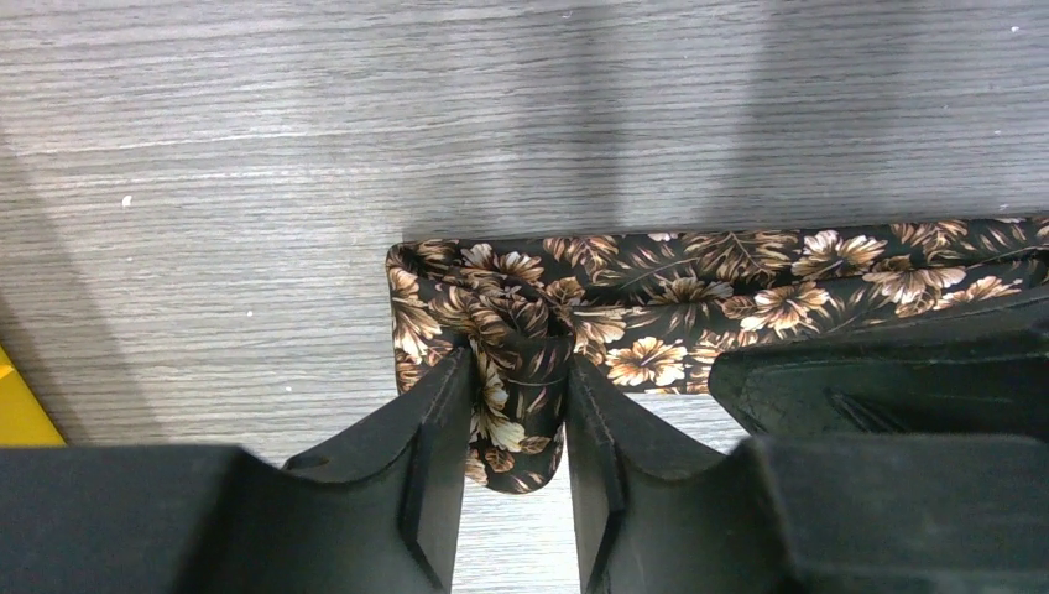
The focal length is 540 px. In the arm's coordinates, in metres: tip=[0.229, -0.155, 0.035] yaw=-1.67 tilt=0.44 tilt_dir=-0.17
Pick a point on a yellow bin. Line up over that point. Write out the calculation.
Yellow bin: at (27, 430)
Going straight down, the gripper lands at: (515, 364)
Gap right in the image ~ -0.160 m
Gap up in the image ~ -0.032 m
Image right, in the arm's axes = (cos(yaw), sin(yaw)) = (cos(-1.67), sin(-1.67)) = (-0.099, -0.995)
Image up, in the arm's axes = (-sin(yaw), cos(yaw)) = (0.995, -0.099)
Move = gap right * image right + gap up * image up = -0.160 * (-0.099, -0.995) + (-0.032) * (0.995, -0.099) = (-0.016, 0.162) m
Target = tip + move = (0.229, -0.155) + (-0.016, 0.162) = (0.213, 0.007) m
Length of the move = sqrt((-0.016)**2 + 0.162**2) = 0.163 m
Lined up before the move (within 0.02 m)? 0.163 >= 0.02, so no
